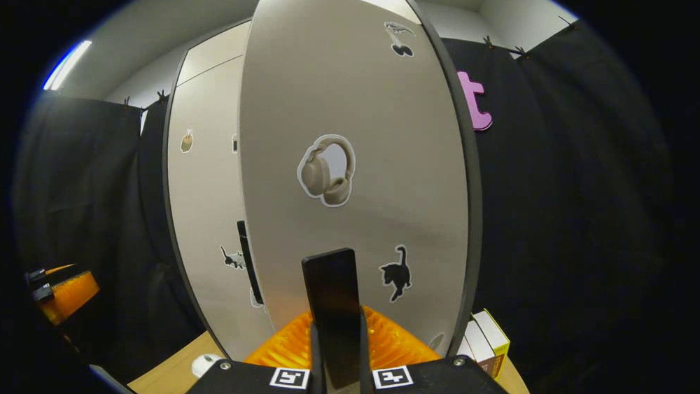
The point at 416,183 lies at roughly 22.3 cm from the camera.
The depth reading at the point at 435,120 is 24.2 cm.
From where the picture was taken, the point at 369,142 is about 19.6 cm away.
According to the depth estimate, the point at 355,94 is 19.0 cm from the camera.
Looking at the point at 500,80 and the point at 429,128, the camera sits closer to the point at 429,128.
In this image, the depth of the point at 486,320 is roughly 39.7 cm.
